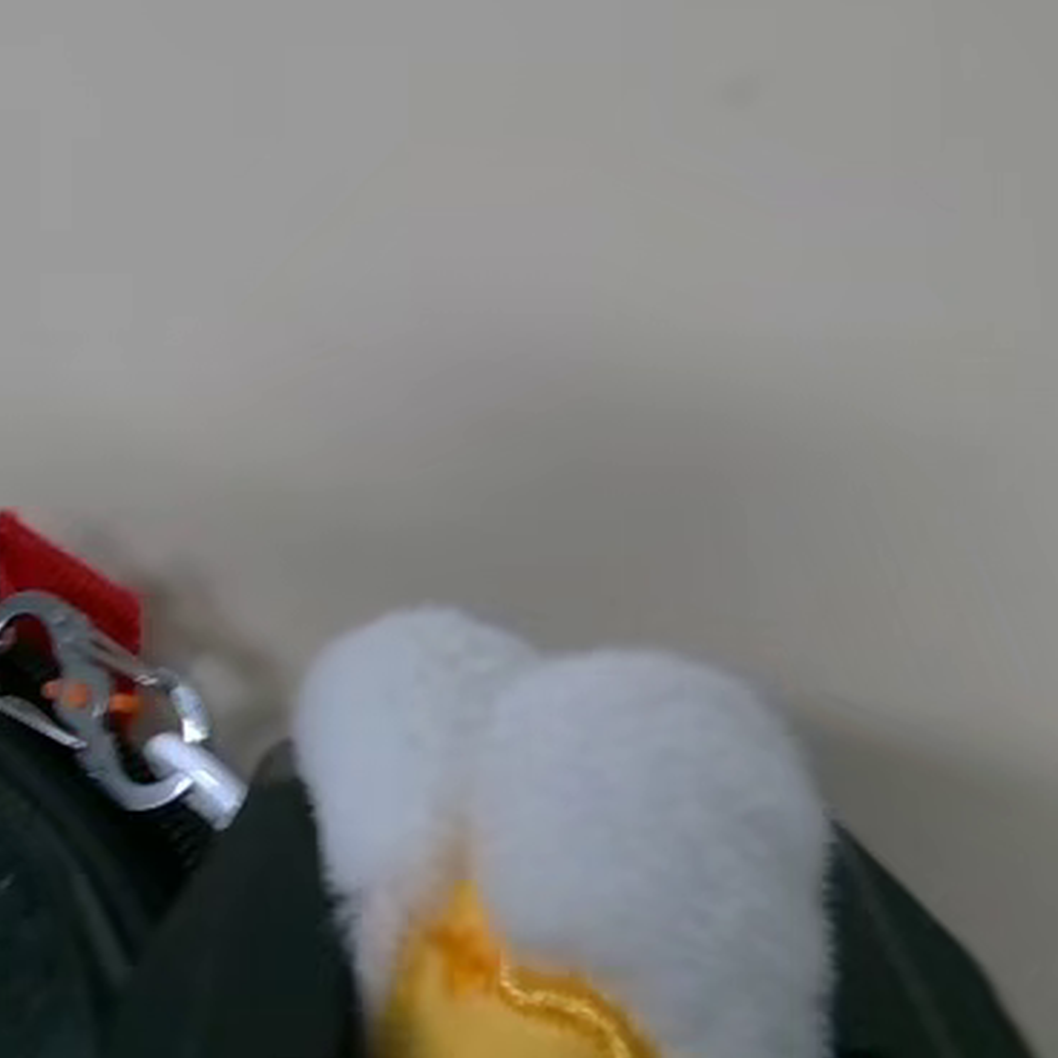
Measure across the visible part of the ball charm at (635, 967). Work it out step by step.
Physical size ≈ 2.7 cm
Endpoints: (356, 986), (832, 954)
Size in the image = √((832 - 356)² + (986 - 954)²) = 477 px
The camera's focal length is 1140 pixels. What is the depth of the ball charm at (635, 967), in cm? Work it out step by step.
Distance = focal length × physical size / size in the image = 1140 × 2.7 / 477 = 6.5 cm
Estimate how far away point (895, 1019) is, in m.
0.061
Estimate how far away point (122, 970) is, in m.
0.095
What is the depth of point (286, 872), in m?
0.071
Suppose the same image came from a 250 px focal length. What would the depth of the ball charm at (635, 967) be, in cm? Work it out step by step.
Distance = focal length × physical size / size in the image = 250 × 2.7 / 477 = 1.4 cm
